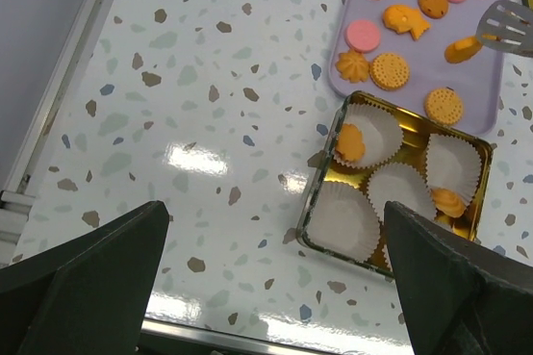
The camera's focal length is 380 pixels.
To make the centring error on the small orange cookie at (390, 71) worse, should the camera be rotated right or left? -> Left
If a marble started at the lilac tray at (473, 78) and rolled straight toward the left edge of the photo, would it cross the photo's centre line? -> Yes
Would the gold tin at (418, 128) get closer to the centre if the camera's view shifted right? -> Yes
